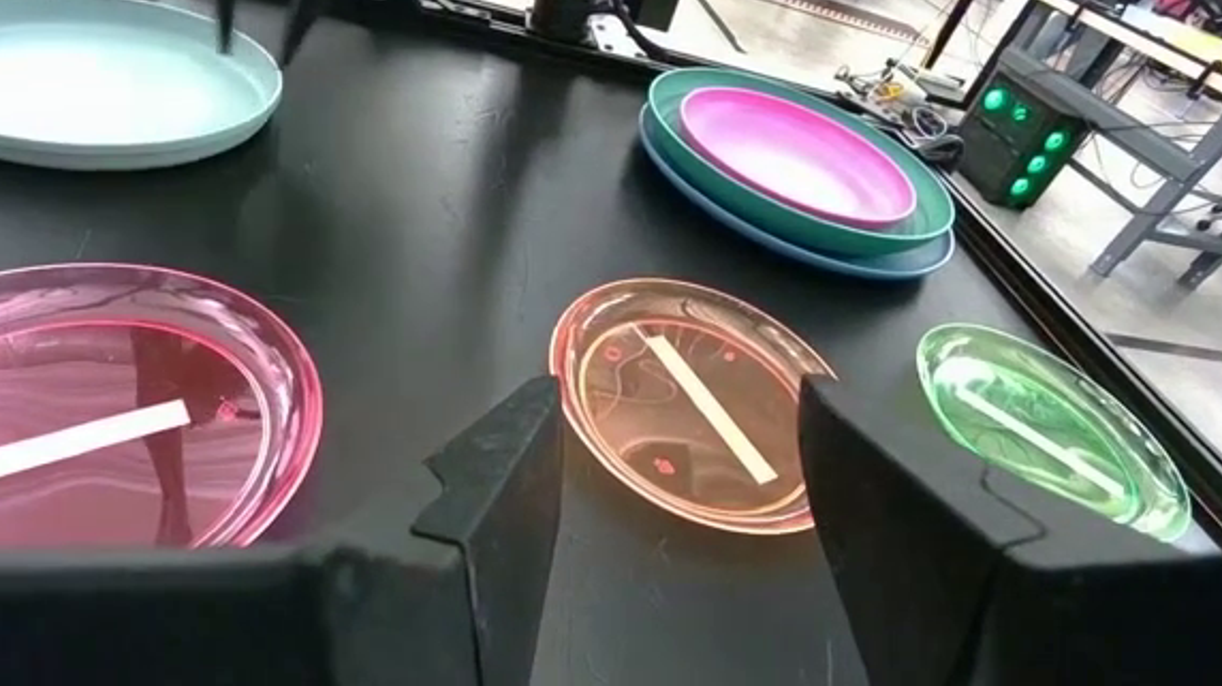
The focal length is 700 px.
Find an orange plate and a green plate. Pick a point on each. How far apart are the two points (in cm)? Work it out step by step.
Orange plate: at (695, 402), depth ≈ 33.4 cm
Green plate: at (1047, 426), depth ≈ 40.5 cm
Gap in the image plane ≈ 21.8 cm
Depth gap = 40.5 - 33.4 = 7.1 cm
Straight-line distance = √(gap in the image plane² + depth gap²) = √(21.8² + 7.1²) = 22.9 cm
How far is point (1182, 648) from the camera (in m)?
0.043
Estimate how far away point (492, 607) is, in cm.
6.7
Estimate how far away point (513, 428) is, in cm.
8.4
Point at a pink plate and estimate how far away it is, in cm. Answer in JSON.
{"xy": [107, 407], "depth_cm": 24.4}
